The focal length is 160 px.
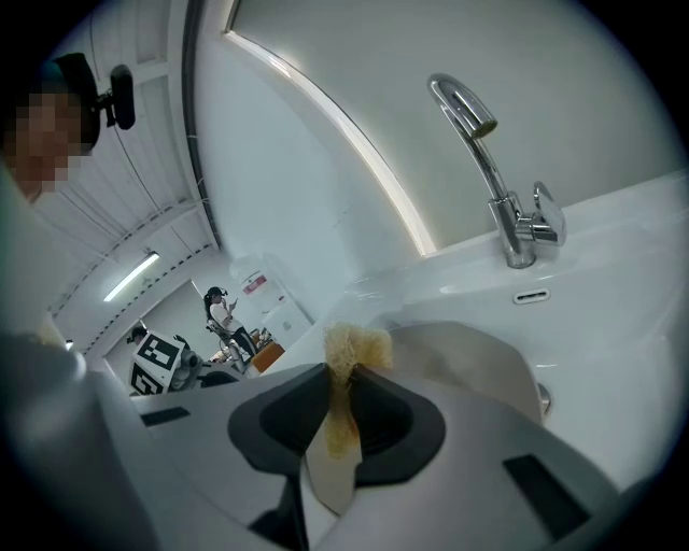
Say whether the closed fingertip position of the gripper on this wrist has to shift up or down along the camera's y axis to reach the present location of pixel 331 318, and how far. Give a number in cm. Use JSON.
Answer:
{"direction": "down", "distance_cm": 5.7}

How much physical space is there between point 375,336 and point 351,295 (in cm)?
45.6

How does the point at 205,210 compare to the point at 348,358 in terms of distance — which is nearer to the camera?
the point at 348,358

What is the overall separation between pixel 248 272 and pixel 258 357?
1.042 metres

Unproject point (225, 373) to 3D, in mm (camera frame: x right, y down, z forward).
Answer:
(-198, 155, 223)

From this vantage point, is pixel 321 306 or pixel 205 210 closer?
pixel 321 306

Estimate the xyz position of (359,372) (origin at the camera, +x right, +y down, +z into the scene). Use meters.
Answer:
(0.010, 0.054, 0.092)

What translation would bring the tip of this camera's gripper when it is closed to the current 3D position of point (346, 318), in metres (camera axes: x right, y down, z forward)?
(0.019, 0.053, 0.383)

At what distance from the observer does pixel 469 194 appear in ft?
1.035

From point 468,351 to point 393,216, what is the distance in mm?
363

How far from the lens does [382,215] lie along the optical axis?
402mm

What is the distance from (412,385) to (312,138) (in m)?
0.541

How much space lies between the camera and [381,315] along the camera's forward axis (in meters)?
0.370

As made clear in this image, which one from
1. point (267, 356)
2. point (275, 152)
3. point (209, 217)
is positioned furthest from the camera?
point (209, 217)

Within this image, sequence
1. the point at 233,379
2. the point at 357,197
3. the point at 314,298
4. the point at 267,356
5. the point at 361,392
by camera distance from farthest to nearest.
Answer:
the point at 267,356
the point at 314,298
the point at 357,197
the point at 233,379
the point at 361,392

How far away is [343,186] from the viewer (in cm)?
39.3

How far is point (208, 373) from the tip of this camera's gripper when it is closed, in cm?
25.0

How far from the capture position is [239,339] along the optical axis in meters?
1.841

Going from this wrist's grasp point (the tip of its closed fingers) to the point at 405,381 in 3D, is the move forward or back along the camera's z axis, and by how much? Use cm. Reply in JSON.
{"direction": "back", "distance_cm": 3.2}

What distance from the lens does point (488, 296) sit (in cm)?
20.3

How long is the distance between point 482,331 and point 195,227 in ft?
11.317

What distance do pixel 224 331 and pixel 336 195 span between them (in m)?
2.179

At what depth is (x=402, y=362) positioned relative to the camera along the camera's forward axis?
11.35 inches

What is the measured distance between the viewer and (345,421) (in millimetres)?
97

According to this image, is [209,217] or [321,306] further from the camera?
[209,217]

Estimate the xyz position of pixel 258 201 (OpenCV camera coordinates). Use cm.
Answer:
(-43.6, -42.7, 75.3)

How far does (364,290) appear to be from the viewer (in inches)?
20.36
